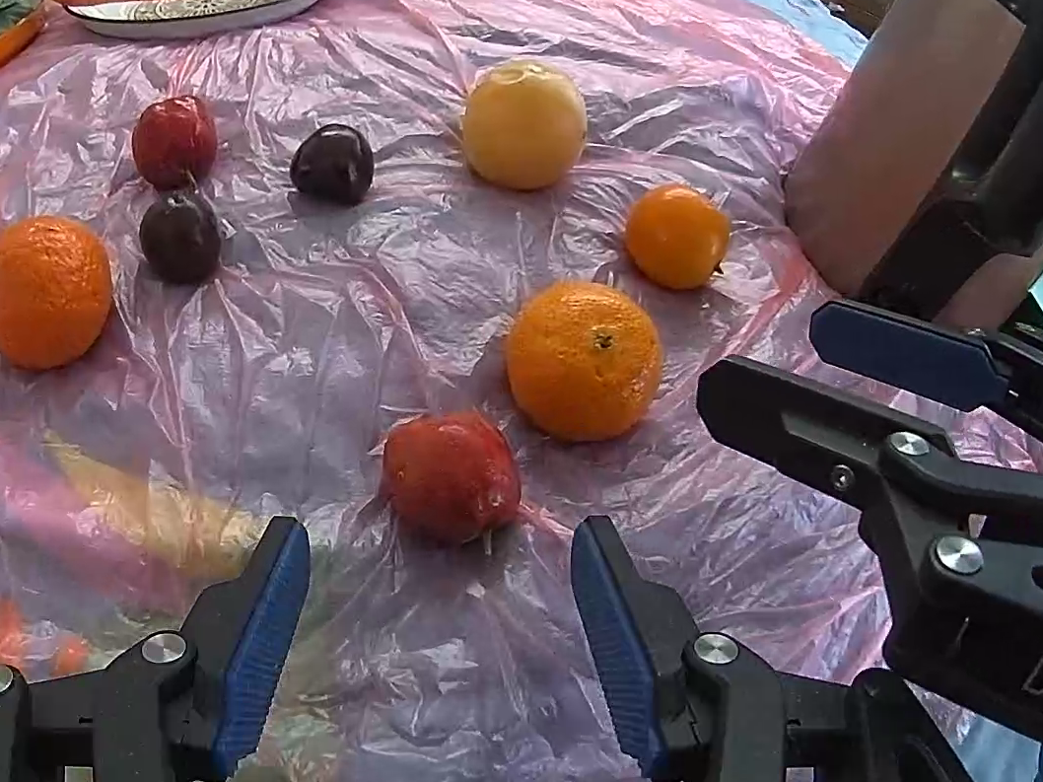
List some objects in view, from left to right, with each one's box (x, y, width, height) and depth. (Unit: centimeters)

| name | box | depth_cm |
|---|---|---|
| red fruit | [132, 96, 85, 94] | 19.2 |
| red fruit | [382, 411, 139, 134] | 13.5 |
| orange fruit | [461, 58, 126, 132] | 20.4 |
| orange fruit | [506, 281, 156, 161] | 15.1 |
| orange fruit | [624, 184, 106, 106] | 19.2 |

